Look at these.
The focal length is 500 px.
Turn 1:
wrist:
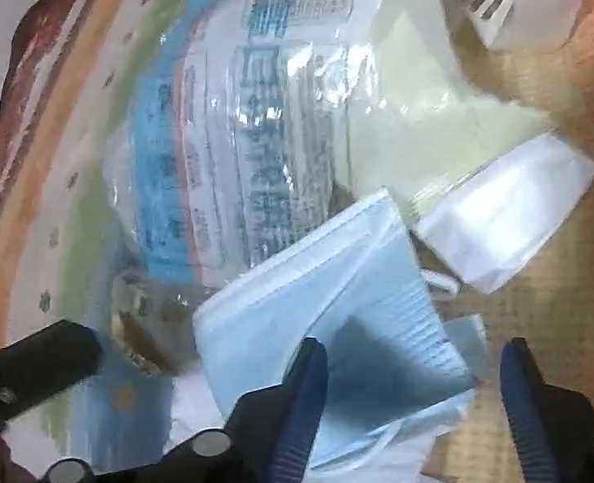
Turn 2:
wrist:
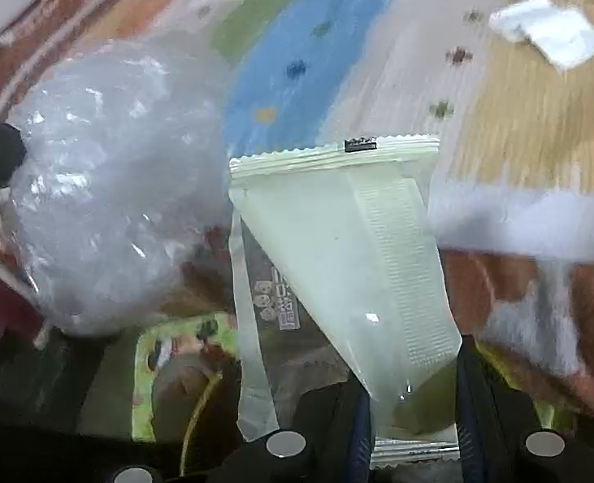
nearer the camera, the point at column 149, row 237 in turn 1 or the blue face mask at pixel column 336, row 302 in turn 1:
The blue face mask at pixel column 336, row 302 in turn 1
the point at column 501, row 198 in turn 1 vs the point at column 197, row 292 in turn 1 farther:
The point at column 197, row 292 in turn 1
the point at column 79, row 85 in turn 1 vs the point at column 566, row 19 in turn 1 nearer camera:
The point at column 566, row 19 in turn 1
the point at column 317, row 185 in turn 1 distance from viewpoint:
15.2 cm
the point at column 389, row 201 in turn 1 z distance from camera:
14.5 cm
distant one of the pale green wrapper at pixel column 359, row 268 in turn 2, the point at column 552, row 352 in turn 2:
The point at column 552, row 352 in turn 2
